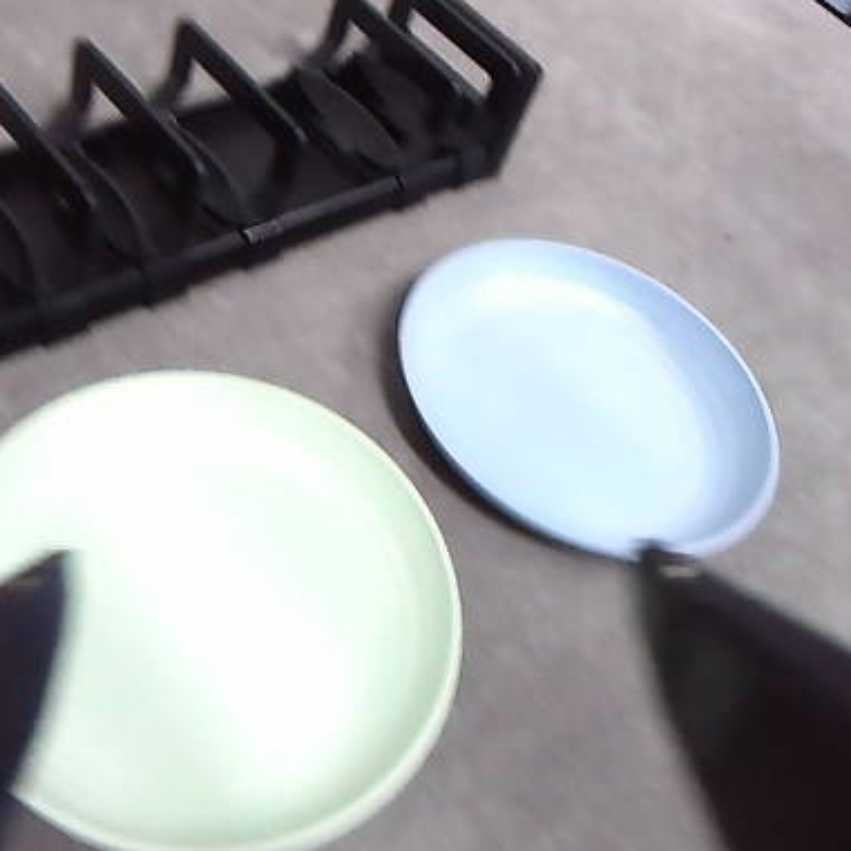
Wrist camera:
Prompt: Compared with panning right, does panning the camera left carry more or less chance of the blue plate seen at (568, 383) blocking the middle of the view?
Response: less

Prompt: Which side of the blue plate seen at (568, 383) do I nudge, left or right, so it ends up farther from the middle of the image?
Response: left

